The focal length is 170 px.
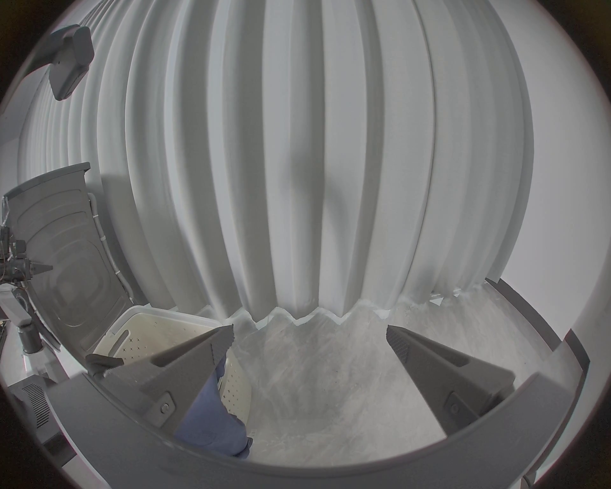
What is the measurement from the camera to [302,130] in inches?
16.95

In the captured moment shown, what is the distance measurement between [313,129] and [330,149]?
8.5cm

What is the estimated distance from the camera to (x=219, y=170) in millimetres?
469

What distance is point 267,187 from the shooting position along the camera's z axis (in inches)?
21.88

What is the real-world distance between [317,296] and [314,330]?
159 millimetres

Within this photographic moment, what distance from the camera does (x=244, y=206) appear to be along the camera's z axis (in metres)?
0.516

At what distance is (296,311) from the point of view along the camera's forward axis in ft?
2.367

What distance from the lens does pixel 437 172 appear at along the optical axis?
0.526m

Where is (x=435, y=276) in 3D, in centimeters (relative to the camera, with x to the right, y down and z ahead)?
(64.2, 15.8, 68.6)

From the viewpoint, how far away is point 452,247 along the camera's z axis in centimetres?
67.2

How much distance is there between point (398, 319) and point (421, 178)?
657 millimetres

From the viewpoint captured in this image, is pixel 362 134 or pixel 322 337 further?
pixel 322 337

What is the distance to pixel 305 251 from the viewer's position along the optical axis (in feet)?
2.003

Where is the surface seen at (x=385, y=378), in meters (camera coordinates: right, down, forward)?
(0.297, 0.503, 0.478)

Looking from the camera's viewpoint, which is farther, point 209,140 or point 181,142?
point 209,140

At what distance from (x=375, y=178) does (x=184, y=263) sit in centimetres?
87.5

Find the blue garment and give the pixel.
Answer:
(209, 414)

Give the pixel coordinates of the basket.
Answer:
(147, 324)

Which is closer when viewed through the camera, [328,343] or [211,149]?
[211,149]
